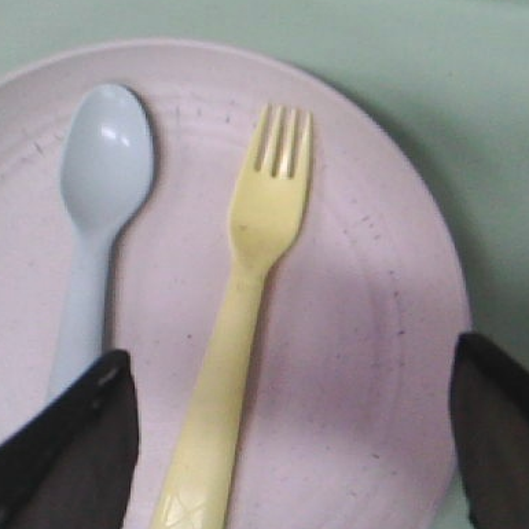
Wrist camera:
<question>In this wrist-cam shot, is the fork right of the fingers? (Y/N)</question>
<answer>N</answer>
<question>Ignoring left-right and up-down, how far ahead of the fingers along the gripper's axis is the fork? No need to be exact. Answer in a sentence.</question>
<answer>Ignoring sideways offset, the fork is ahead of the fingertips along the approach axis by 127 millimetres.</answer>
